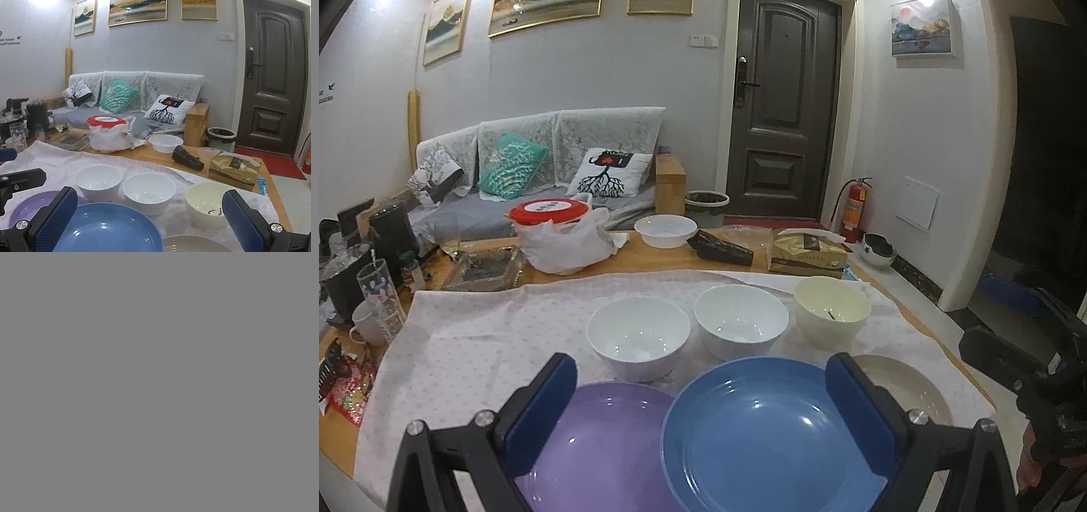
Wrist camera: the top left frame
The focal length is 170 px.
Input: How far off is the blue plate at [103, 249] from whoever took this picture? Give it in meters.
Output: Approximately 0.222 meters.
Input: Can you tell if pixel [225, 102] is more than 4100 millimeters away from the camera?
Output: No.
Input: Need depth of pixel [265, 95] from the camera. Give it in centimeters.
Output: Approximately 174.3 centimeters.
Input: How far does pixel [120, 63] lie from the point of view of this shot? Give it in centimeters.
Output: Approximately 204.7 centimeters.
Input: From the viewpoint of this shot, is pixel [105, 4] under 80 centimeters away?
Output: No.
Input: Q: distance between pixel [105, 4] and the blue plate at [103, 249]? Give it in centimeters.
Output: Approximately 261.1 centimeters.
